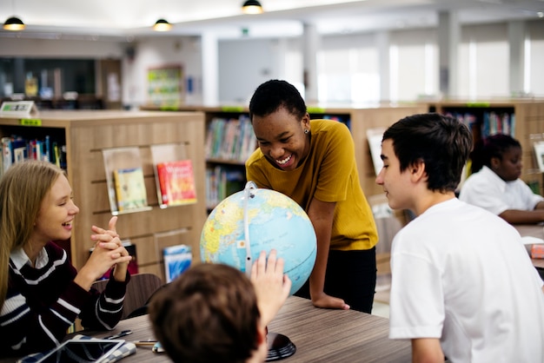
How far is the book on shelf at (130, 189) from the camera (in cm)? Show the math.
Edges: (127, 168), (132, 212)
True size ≈ 27.4 cm
Size in pixels = √((132 − 127)² + (212 − 168)²) = 44 px
Focal length ≈ 670 px
Depth = focal length × true size ÷ size in pixels = 670 × 27.4 ÷ 44 = 417.2 cm
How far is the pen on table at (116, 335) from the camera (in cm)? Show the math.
Edges: (104, 339), (131, 330)
True size ≈ 9.8 cm
Size in pixels = √((131 − 104)² + (339 − 330)²) = 28 px
Depth = focal length × true size ÷ size in pixels = 670 × 9.8 ÷ 28 = 234.5 cm
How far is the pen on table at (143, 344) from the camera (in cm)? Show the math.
Edges: (134, 343), (156, 342)
True size ≈ 7.3 cm
Size in pixels = √((156 − 134)² + (343 − 342)²) = 22 px
Depth = focal length × true size ÷ size in pixels = 670 × 7.3 ÷ 22 = 222.3 cm
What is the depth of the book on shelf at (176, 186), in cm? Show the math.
Edges: (173, 161), (178, 205)
True size ≈ 29.2 cm
Size in pixels = √((178 − 173)² + (205 − 161)²) = 44 px
Depth = focal length × true size ÷ size in pixels = 670 × 29.2 ÷ 44 = 444.6 cm
